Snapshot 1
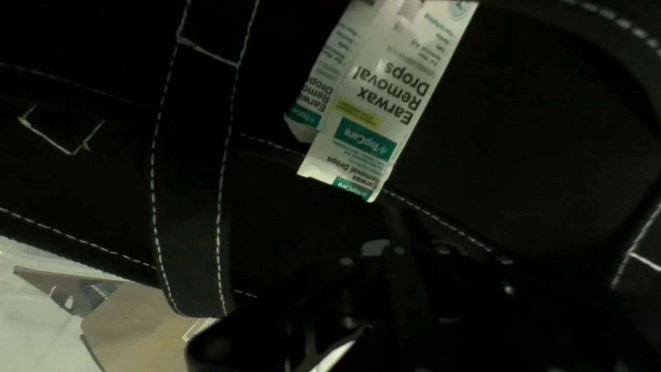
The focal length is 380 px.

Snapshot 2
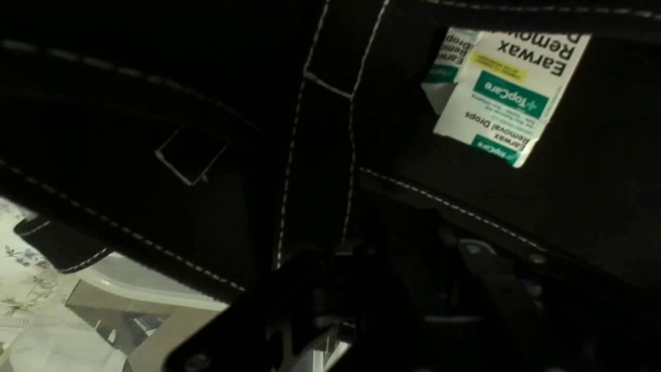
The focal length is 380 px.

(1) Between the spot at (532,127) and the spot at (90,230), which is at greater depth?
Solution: the spot at (532,127)
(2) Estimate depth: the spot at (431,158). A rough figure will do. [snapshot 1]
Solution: 19 centimeters
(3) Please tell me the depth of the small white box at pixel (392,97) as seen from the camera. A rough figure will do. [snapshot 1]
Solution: 17 centimeters
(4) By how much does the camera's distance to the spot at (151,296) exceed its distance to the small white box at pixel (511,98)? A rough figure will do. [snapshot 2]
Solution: 5 centimeters
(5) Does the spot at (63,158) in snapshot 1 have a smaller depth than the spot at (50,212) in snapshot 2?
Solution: nope
